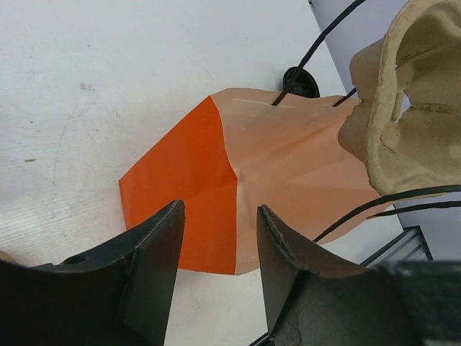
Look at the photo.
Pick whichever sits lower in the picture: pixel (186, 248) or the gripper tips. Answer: Pixel (186, 248)
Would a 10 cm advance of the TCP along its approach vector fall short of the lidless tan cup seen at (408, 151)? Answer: No
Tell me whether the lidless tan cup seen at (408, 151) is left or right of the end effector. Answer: Right
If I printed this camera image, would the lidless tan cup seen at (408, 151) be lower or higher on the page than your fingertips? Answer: Higher
